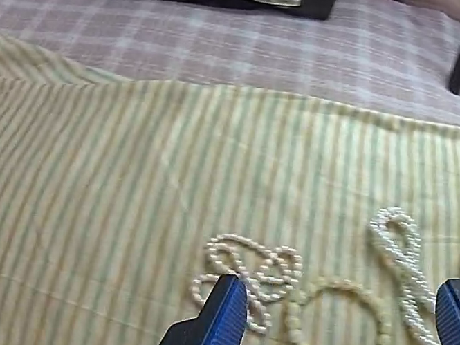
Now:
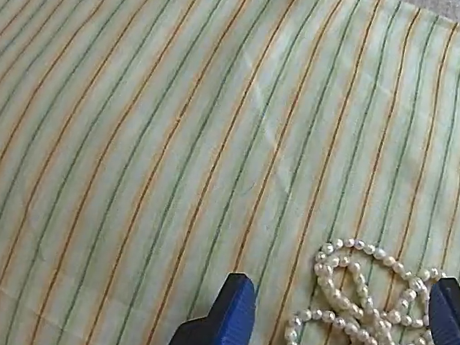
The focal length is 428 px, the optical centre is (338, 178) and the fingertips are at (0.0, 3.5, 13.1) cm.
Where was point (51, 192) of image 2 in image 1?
[52, 226]
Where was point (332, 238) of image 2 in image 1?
[215, 234]
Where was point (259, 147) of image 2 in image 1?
[168, 189]
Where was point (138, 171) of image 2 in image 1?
[101, 210]
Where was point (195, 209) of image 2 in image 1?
[134, 227]
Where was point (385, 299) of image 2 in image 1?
[254, 267]
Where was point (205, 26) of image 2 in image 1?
[131, 125]
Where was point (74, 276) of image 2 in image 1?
[68, 270]
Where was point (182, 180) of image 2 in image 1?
[126, 213]
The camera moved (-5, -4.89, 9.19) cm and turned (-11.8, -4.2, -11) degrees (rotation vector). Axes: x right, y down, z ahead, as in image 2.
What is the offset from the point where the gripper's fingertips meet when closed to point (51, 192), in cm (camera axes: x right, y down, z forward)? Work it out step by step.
Match in image 1: (52, 226)
Lens distortion: noticeable, but triangulation still works here
Corrected for the turn = (52, 226) rotated by (11.8, 4.2, 11) degrees = (97, 87)
Parallax in y = 87 - 192 = -105 px
Pixels from centre = 87 - 178 = -91 px
Depth = (focal length · move down - pixels from centre · move ahead) / parallax = (428 · (-4.89) - (-91) · 9.19) / (-105) = (-2092.92 - (-836.29)) / (-105) = -1256.63 / (-105) = 12.0 cm
Right of the camera ≈ -9.7 cm
Down from the camera ≈ 0.5 cm
Offset = (right, down, depth) - fingertips = (-9.7, 0.5, 12.0) - (0.0, 3.5, 13.1) = (-9.7, -3.0, -1.1) cm
Would closing now pinch that exact spot? no
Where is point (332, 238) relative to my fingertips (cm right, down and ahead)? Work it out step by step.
Match in image 1: (215, 234)
Lens distortion: small
Corrected for the turn = (215, 234) rotated by (11.8, 4.2, 11) degrees = (248, 125)
Parallax in y = 125 - 238 = -113 px
Pixels from centre = 125 - 178 = -53 px
Depth = (focal length · move down - pixels from centre · move ahead) / parallax = (428 · (-4.89) - (-53) · 9.19) / (-113) = (-2092.92 - (-487.07)) / (-113) = -1605.85 / (-113) = 14.2 cm
Right of the camera = (x - centre x) · depth / focal length = (332 - 338) · 14.2 / 428 = -0.2 cm
Down from the camera = (y - centre y) · depth / focal length = (238 - 178) · 14.2 / 428 = 2.0 cm
Offset = (right, down, depth) - fingertips = (-0.2, 2.0, 14.2) - (0.0, 3.5, 13.1) = (-0.2, -1.5, 1.1) cm
Would closing now pinch that exact spot? maybe
